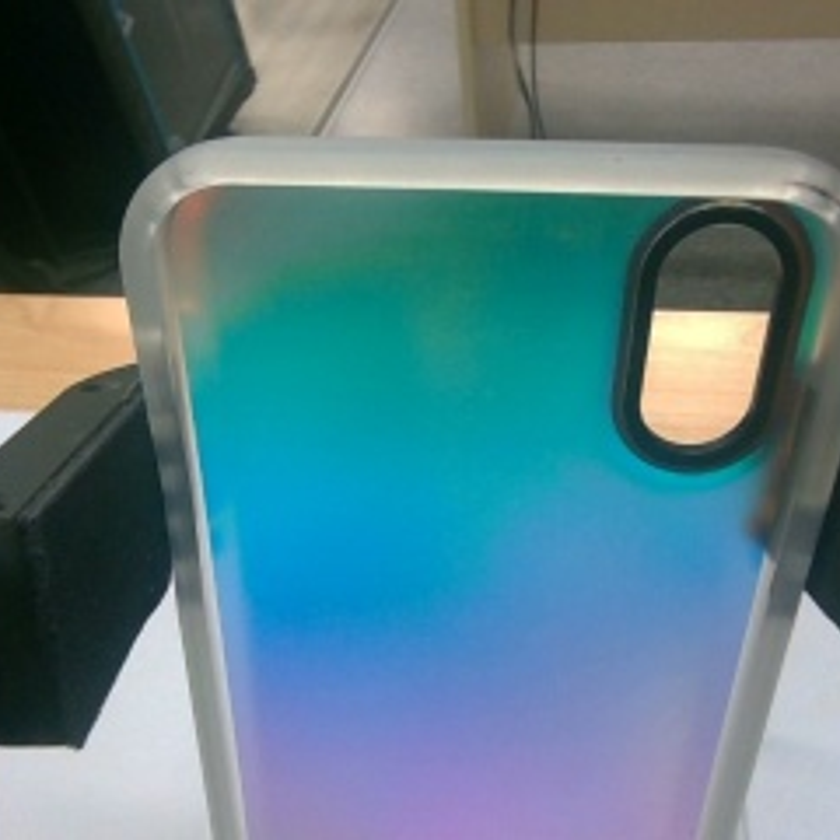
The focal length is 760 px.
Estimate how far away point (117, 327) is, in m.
0.408
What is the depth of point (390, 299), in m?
0.075
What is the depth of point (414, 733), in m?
0.096
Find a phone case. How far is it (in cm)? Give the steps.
Position in the image: (484, 586)
Edges: (166, 489), (827, 489)
Apparent size = 827 - 166 = 661 px
Real size ~ 7.3 cm
Depth = focal length * real size / apparent size = 760 * 7.3 / 661 = 8.4 cm
